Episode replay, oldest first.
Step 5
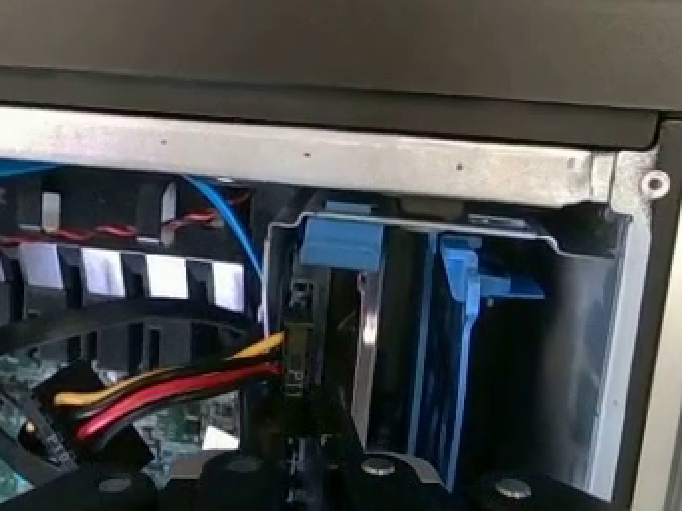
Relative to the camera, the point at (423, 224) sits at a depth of 165mm.
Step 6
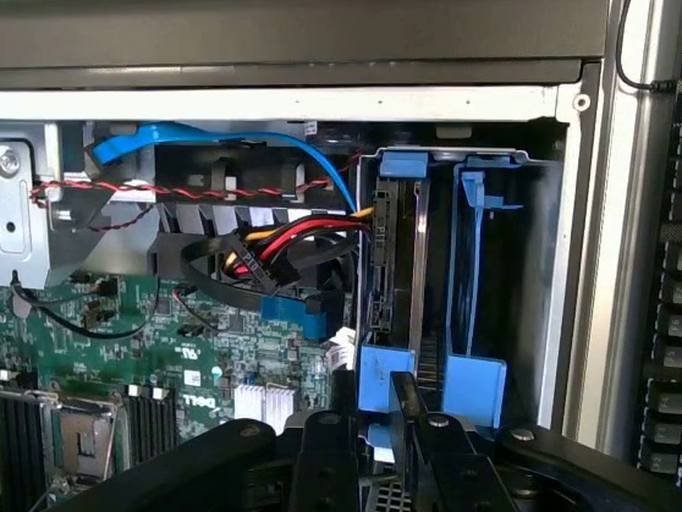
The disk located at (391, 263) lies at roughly 184mm from the camera.
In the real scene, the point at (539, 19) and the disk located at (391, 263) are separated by 94mm, point to point.
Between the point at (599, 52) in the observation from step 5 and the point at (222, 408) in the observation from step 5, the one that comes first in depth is the point at (599, 52) in the observation from step 5.
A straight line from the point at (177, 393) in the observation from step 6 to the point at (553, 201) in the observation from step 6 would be 311mm long.
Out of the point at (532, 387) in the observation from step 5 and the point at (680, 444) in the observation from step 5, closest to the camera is the point at (532, 387) in the observation from step 5.
